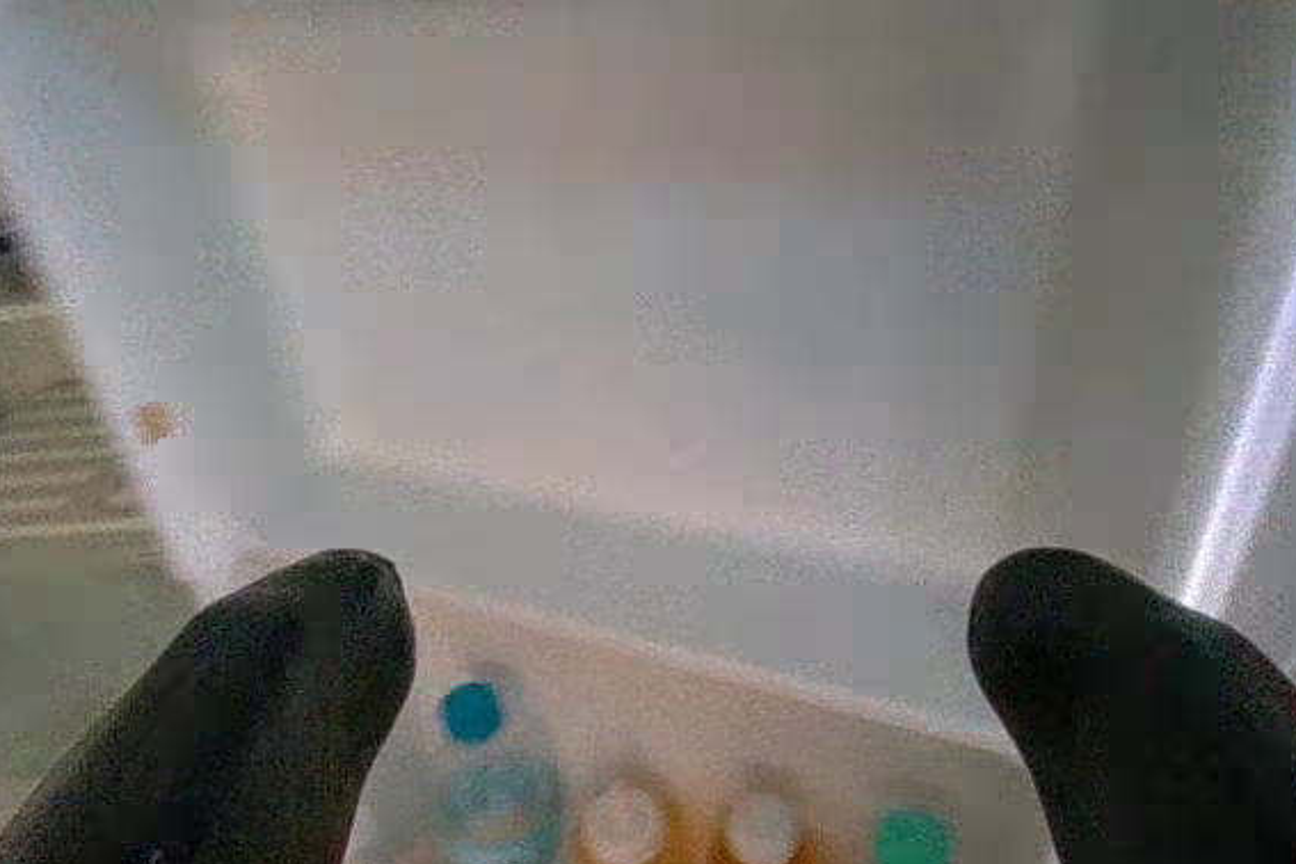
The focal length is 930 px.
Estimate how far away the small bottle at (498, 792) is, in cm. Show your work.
Physical size ≈ 5.7 cm
Endpoints: (442, 792), (558, 792)
Size in the image = 558 - 442 = 116 px
Depth = focal length · physical size / size in the image = 930 · 5.7 / 116 = 45.7 cm
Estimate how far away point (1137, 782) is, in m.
0.08
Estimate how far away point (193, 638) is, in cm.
7.8
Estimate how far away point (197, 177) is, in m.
0.30
